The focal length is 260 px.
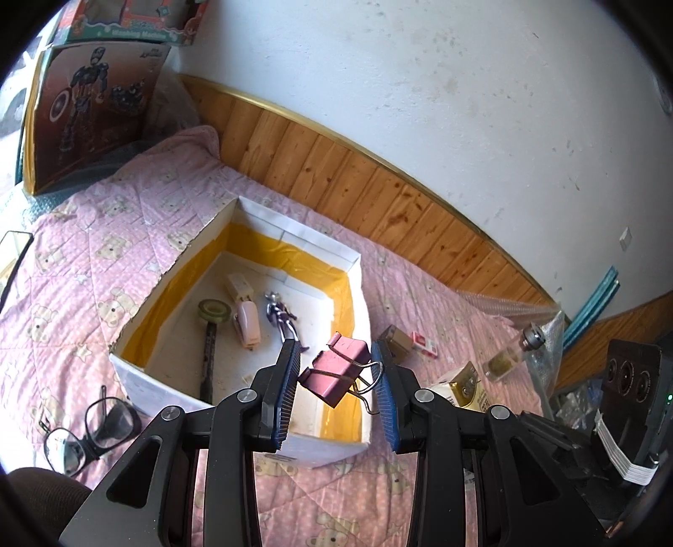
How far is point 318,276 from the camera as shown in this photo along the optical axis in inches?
17.82

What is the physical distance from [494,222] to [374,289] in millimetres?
471

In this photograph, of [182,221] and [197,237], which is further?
[182,221]

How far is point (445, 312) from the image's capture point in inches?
27.78

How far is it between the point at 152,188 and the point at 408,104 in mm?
665

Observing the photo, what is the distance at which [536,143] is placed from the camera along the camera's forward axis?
52.0 centimetres

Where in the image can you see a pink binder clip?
[337,370]

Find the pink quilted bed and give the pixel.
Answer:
(84,261)

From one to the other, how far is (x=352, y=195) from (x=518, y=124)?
565 mm

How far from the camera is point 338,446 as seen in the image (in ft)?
0.584

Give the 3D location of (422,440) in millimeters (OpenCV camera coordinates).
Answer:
(27, 49, 64)

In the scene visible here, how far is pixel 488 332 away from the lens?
2.517ft

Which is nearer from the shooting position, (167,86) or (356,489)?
(356,489)

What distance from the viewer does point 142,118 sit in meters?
0.525

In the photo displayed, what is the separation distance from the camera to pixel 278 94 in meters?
0.574

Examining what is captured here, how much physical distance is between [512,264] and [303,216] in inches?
28.52

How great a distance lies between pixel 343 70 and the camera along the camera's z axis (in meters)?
0.518

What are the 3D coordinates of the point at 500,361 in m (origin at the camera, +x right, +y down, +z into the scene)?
(0.447, 0.220, 0.563)

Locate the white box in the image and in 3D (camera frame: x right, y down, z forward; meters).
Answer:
[356,298], at (0.033, 0.027, 0.365)

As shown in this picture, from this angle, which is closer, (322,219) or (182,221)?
(182,221)
